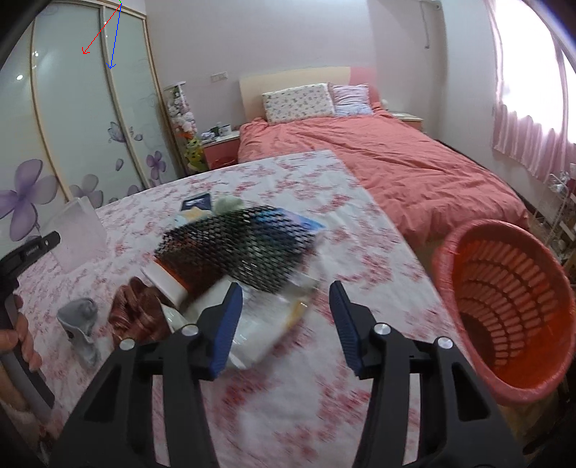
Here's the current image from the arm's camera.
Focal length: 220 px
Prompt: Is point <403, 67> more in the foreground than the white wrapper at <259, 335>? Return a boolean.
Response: False

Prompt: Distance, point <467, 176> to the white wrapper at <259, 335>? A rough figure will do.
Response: 1.2 m

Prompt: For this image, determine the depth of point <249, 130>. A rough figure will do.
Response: 1.8 m

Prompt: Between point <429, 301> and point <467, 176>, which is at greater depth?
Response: Point <467, 176>

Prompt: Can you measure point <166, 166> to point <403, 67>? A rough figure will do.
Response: 3.0 m

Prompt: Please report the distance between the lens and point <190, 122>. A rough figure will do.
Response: 1.9 m

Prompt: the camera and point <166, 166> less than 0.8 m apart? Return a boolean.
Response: False

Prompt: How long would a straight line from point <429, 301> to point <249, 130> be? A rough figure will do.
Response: 2.0 m

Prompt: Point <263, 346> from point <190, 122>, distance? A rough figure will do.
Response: 2.4 m

